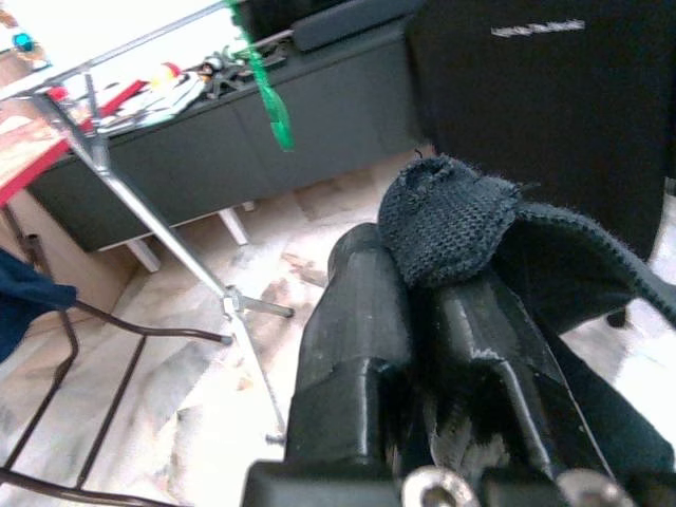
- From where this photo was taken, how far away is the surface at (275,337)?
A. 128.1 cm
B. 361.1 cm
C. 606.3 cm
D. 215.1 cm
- A
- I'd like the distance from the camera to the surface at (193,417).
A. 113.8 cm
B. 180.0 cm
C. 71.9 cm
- A
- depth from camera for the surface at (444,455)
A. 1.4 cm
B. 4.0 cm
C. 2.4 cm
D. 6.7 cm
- D
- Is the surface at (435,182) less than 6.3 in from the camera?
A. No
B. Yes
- B
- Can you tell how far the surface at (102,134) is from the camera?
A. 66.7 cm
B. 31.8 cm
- A
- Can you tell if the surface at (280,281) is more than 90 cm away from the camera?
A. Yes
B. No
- A
